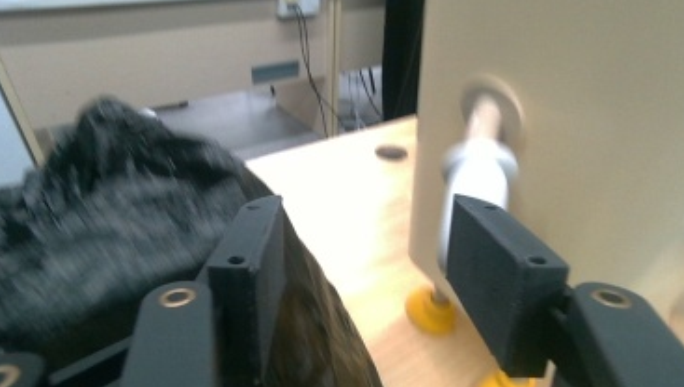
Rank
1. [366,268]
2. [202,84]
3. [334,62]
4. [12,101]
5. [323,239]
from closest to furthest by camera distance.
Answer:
[366,268], [323,239], [12,101], [202,84], [334,62]

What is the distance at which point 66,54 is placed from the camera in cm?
121.4

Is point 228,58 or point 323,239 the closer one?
point 323,239

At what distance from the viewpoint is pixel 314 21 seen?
5.271 feet

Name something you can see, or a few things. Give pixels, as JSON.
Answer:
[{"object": "black bag", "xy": [69, 233]}]

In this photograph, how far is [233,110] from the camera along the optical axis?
218.8 centimetres

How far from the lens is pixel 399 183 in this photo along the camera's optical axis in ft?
1.79

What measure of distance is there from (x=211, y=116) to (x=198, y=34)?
755 millimetres

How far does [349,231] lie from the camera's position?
45.4 centimetres

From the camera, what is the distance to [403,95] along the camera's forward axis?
5.362 feet

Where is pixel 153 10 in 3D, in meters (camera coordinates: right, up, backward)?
(-0.607, 0.591, -1.286)

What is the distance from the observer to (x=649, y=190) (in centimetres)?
16.3

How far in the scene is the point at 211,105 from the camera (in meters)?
2.23

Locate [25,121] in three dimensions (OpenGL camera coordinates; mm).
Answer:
(-997, 226, -1227)

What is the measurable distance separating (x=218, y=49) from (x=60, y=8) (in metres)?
0.49

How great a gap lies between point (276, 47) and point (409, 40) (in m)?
0.51

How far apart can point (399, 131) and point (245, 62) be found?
105.5 centimetres

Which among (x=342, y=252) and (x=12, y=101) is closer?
(x=342, y=252)
